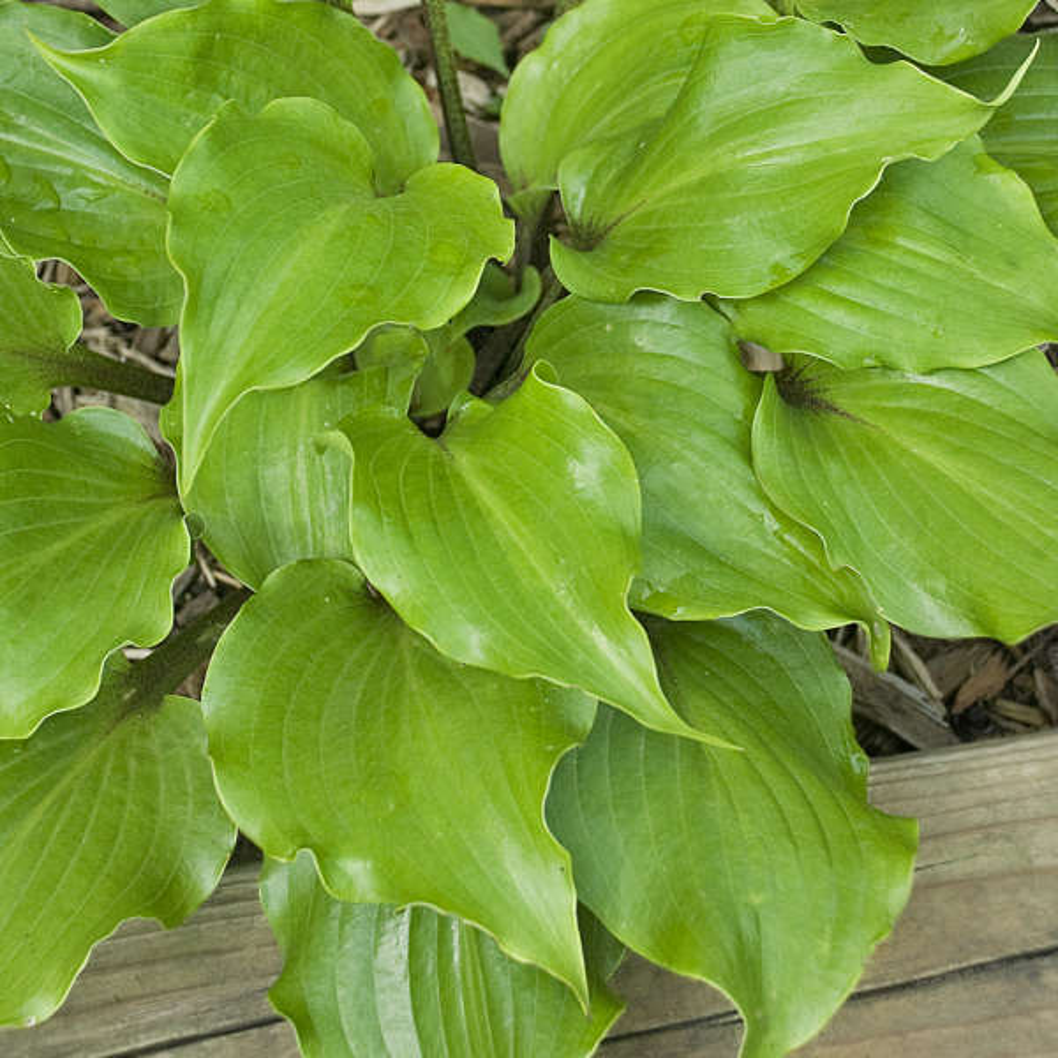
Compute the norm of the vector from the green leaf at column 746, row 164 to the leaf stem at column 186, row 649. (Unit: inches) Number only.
12.9
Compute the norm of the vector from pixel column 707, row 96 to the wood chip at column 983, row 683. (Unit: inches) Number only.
15.6
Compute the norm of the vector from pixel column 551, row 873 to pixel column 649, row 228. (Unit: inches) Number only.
11.0
